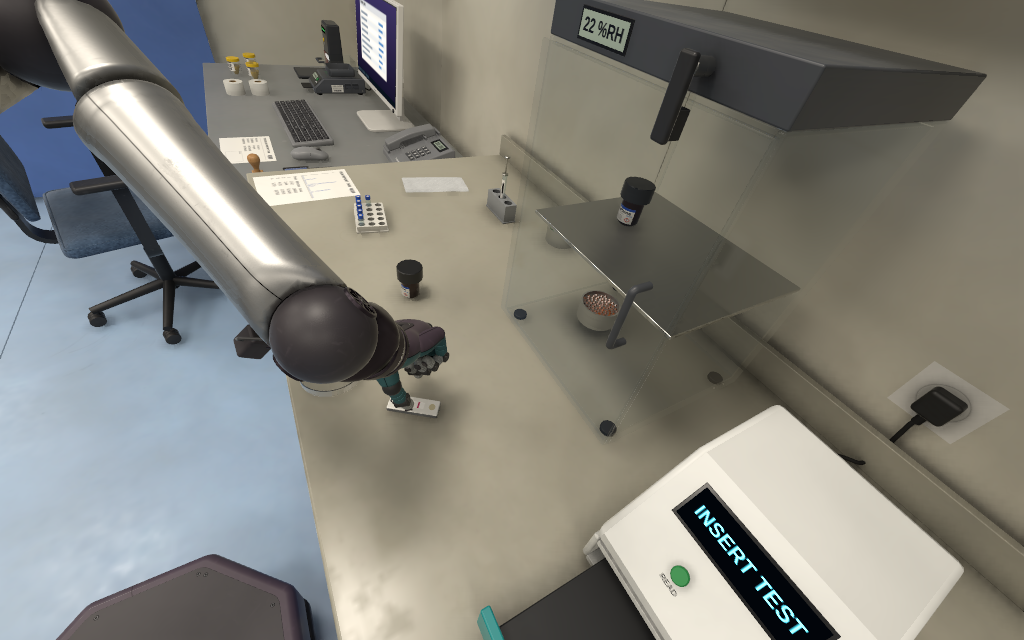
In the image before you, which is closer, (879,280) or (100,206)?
(879,280)

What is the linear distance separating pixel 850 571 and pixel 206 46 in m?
3.024

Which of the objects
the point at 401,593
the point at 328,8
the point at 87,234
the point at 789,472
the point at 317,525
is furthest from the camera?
the point at 328,8

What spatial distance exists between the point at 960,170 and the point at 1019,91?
0.078m

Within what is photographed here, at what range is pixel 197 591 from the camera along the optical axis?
2.791ft

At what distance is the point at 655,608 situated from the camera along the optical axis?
353 millimetres

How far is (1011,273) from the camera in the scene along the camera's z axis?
434mm

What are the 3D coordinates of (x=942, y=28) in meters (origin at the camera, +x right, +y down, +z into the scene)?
(0.466, -0.315, 0.435)

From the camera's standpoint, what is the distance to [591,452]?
0.548 meters

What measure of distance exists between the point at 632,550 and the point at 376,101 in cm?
203.9

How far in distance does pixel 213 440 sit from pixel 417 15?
1.763 m

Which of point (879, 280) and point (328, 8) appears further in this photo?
point (328, 8)

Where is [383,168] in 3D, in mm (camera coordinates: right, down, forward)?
(-348, -410, 1087)

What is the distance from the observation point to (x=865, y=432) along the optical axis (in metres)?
0.570

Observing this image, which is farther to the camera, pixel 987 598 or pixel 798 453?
pixel 987 598

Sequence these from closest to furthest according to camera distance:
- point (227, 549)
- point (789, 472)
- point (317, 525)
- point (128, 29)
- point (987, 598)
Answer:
point (789, 472)
point (317, 525)
point (987, 598)
point (227, 549)
point (128, 29)

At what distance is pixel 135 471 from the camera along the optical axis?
1.242 meters

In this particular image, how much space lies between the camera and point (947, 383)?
0.501 meters

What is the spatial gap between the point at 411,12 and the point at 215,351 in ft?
5.232

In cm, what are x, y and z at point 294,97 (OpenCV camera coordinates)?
(-93.7, -95.9, 173.2)

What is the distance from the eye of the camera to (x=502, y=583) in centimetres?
42.2

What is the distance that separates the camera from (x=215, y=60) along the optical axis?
218.0 centimetres

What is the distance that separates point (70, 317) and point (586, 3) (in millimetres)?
2252
